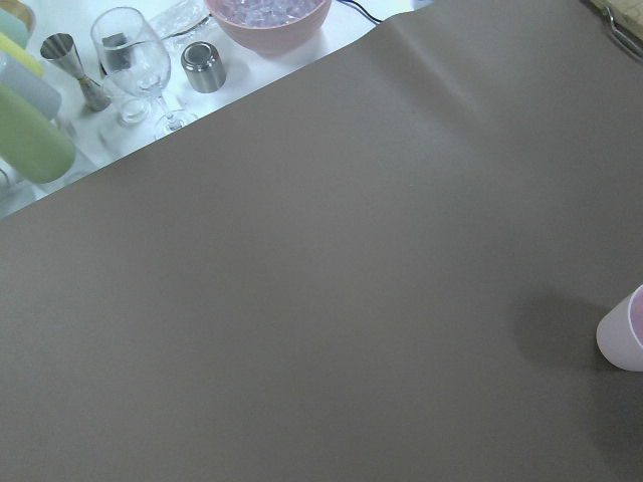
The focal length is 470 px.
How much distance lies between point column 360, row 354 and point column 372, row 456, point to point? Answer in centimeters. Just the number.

9.3

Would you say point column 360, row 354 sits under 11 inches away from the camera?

No.

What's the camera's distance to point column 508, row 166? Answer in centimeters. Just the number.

53.0

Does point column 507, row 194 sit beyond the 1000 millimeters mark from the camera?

No.

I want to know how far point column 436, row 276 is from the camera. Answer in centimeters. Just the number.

48.9

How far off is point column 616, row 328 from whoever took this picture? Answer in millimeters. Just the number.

410

